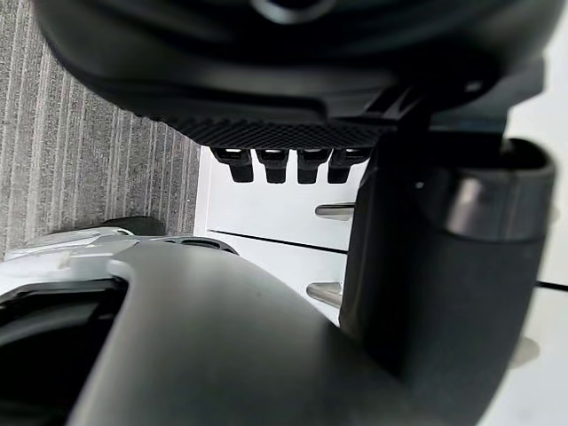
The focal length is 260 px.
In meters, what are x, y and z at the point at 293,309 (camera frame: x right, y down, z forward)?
(-0.001, 0.018, 0.061)

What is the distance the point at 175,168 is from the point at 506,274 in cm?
60.9

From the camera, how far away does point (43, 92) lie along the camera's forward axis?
43.3 cm

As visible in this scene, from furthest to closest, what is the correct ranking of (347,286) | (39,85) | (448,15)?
(39,85) > (347,286) > (448,15)

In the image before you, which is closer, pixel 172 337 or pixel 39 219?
pixel 172 337

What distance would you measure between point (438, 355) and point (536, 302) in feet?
0.34

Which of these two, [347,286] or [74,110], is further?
[74,110]

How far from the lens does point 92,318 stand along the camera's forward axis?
6.5cm

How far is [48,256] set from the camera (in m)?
0.11

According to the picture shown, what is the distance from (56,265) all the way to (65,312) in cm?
3.2

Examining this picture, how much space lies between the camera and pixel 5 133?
412mm

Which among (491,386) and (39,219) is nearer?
(491,386)

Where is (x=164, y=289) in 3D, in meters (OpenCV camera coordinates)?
(-0.032, 0.015, 0.064)

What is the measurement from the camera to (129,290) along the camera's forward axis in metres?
0.07

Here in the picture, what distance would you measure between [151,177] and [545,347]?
1.980 feet

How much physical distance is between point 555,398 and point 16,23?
760 mm

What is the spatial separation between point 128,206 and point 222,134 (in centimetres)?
54.2

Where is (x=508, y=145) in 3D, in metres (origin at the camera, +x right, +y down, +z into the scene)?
(0.034, -0.014, 0.043)

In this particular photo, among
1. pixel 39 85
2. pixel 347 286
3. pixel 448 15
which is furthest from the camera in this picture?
pixel 39 85

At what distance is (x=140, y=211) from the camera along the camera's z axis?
1.737ft

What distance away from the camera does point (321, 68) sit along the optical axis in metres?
0.04

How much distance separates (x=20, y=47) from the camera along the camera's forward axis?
0.41m

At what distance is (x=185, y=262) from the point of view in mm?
75
